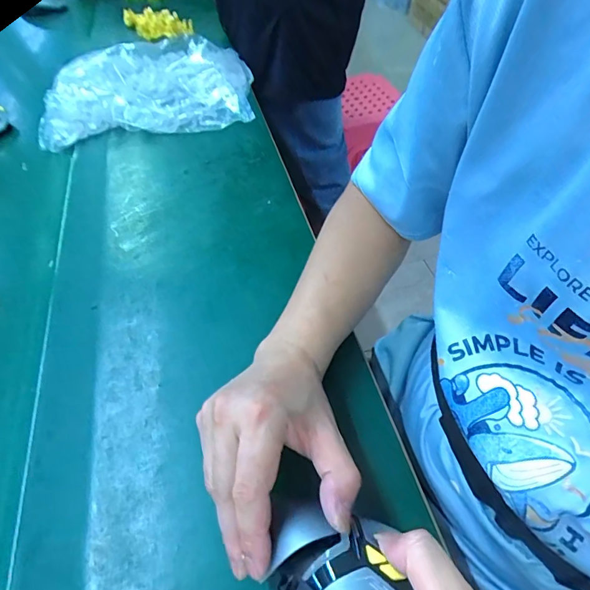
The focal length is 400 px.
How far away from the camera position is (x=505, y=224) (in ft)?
0.80

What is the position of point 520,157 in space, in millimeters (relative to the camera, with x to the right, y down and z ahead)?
(129, -79, 227)

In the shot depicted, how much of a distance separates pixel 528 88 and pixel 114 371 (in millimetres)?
385

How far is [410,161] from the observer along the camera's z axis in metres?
0.30

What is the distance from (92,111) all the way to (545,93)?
2.252 ft

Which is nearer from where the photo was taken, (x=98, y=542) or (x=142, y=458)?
(x=98, y=542)

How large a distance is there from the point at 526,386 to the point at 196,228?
38.9cm

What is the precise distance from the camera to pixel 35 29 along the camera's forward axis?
1213 millimetres

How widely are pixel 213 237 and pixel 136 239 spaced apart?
0.10 metres

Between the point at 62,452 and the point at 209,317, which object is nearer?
the point at 62,452

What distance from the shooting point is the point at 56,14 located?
49.59 inches

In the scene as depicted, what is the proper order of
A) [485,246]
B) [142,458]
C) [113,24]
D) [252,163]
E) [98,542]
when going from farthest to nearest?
[113,24] > [252,163] > [142,458] > [98,542] > [485,246]

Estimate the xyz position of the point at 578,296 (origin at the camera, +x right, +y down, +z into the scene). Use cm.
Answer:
(15.1, 0.1, 21.0)

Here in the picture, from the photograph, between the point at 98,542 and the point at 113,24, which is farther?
the point at 113,24

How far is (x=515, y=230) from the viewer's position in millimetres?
237

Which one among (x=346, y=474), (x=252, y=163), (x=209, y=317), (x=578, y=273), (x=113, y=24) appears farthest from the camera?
(x=113, y=24)

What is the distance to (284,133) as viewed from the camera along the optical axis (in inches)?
33.72

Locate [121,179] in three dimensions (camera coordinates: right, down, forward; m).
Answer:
(-0.249, -0.166, 0.566)

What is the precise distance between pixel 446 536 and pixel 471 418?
15.3cm

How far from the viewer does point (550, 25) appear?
196mm

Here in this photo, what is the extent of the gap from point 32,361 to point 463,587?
0.41 m

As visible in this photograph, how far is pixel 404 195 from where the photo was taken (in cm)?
32.0

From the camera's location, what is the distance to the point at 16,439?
352mm
